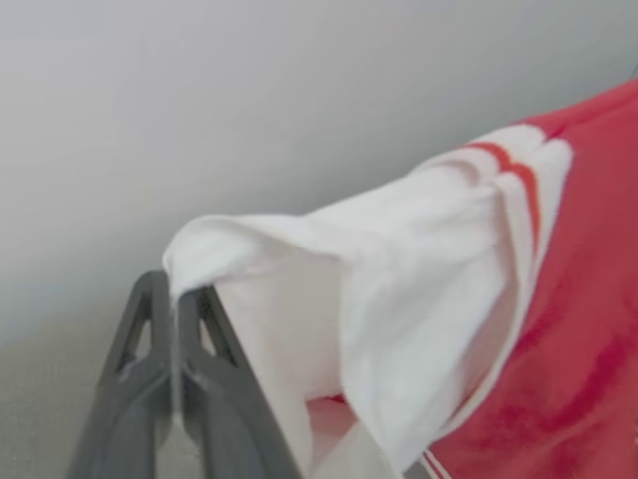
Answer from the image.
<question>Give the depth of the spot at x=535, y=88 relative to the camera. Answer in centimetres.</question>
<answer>69 cm</answer>
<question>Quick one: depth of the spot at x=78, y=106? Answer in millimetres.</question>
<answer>411 mm</answer>
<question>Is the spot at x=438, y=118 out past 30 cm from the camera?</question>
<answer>yes</answer>
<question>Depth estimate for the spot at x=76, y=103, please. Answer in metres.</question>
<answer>0.41 m</answer>
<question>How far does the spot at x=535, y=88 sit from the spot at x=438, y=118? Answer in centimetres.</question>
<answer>13 cm</answer>
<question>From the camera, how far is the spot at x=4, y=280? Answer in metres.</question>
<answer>0.50 m</answer>
